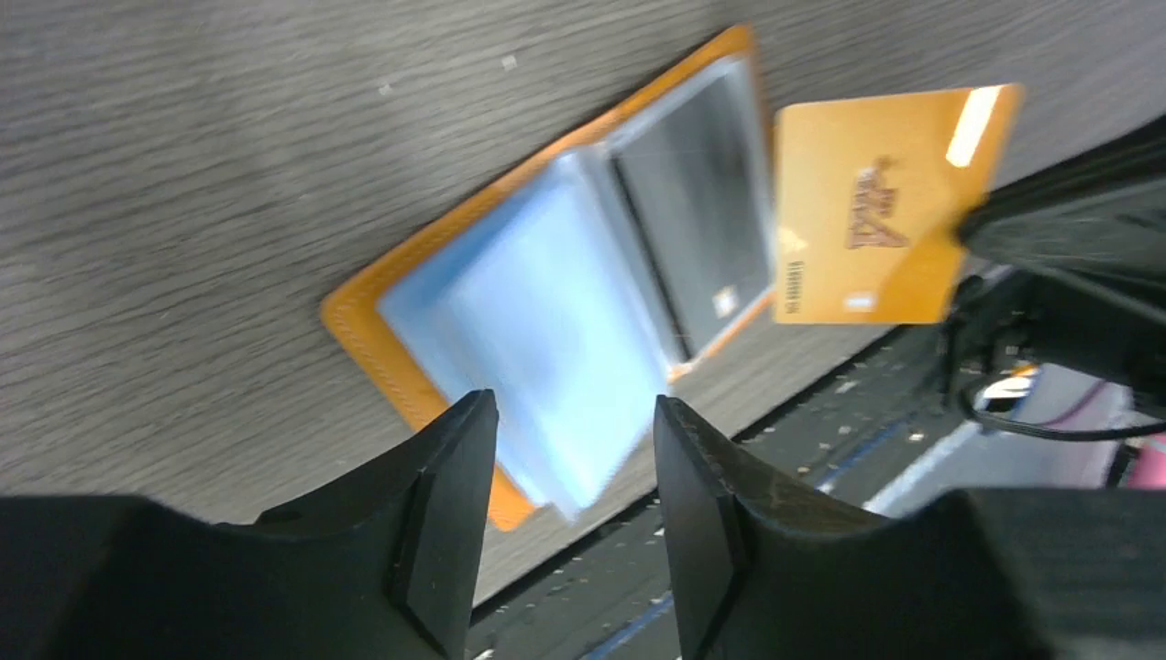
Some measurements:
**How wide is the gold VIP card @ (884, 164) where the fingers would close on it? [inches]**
2.2in.

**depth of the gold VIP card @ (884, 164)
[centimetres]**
15.6cm.

